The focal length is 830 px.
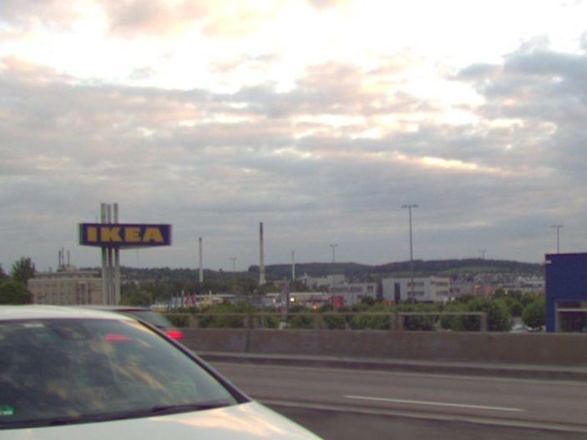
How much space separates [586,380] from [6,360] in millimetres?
10857

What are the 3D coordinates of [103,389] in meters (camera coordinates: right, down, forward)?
(-1.19, 1.04, 5.18)

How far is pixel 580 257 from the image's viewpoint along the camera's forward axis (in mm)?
52125

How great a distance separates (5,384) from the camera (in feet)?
16.4

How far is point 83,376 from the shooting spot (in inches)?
208

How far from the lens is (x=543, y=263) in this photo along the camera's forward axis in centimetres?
5341

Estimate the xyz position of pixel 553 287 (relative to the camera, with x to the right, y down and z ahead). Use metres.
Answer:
(16.78, 4.25, 53.02)

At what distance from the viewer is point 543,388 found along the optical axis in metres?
13.5

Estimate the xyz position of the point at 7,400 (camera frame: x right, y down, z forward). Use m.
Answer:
(-1.75, 1.08, 5.09)

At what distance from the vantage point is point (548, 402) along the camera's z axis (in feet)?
37.3

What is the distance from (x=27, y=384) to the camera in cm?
528

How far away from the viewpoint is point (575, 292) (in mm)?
52085

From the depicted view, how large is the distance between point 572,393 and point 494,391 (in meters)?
1.22

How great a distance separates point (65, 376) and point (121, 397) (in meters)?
0.55

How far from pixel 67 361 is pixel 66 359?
0.01m

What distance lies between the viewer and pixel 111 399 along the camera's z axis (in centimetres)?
500

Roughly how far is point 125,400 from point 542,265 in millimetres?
51350
